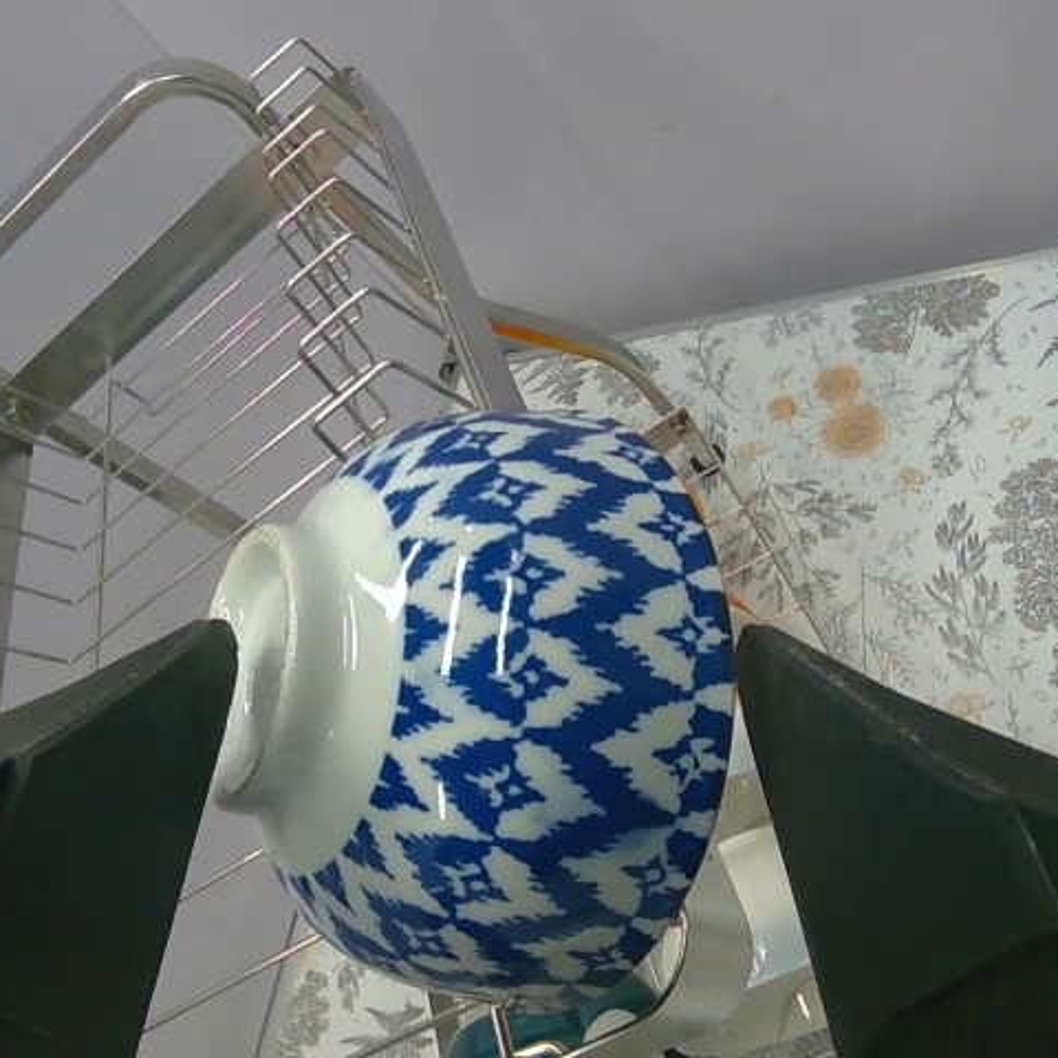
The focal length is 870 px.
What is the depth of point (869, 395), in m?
0.567
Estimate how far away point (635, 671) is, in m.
0.120
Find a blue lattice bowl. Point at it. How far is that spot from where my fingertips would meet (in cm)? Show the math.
Where the fingertips would meet: pixel (483, 642), depth: about 14.9 cm
Blue lattice bowl: pixel (477, 750), depth: about 11.9 cm
Forward = object depth - fingertip depth = 11.9 - 14.9 = -3.0 cm
Right of the fingertips: about -0.1 cm
Down from the fingertips: about 1.1 cm
Total distance = sqrt(forward^2 + right^2 + down^2) = sqrt((-3.0)^2 + (-0.1)^2 + 1.1^2) = 3.2 cm
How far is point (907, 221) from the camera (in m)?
0.585
